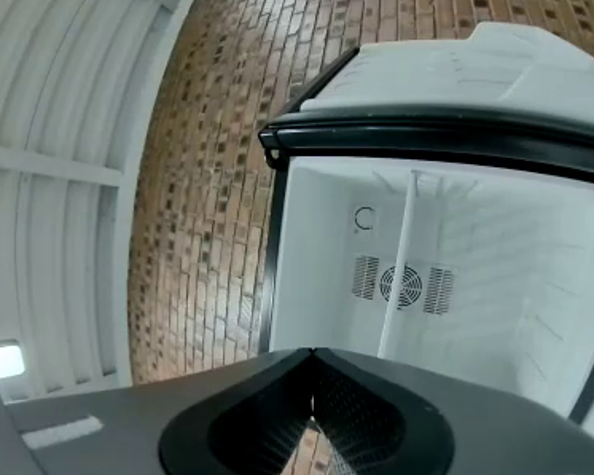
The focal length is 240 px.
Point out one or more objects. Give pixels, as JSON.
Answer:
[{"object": "shelf", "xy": [398, 259]}]

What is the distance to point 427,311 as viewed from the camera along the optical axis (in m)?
0.406

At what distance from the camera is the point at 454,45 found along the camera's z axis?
0.322 metres

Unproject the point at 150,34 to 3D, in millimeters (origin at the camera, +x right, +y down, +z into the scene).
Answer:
(-1158, -1556, 1363)

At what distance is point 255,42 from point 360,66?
73.5 centimetres

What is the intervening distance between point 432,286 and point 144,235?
1296 mm

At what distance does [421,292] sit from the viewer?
0.411m

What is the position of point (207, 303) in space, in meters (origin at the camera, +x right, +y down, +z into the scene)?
(-0.351, 0.259, 0.902)

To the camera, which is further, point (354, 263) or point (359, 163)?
point (354, 263)

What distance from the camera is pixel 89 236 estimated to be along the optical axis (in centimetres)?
140.7

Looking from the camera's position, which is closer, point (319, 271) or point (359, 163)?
point (359, 163)

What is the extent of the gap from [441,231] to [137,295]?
1.438 metres

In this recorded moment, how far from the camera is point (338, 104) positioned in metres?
0.243

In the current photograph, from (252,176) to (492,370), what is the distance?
2.733 ft

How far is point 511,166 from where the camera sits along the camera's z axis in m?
0.183

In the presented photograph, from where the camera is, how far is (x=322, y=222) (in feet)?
1.252

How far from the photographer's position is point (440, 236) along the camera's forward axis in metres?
0.394

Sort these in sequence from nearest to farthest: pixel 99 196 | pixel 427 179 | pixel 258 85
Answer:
1. pixel 427 179
2. pixel 258 85
3. pixel 99 196
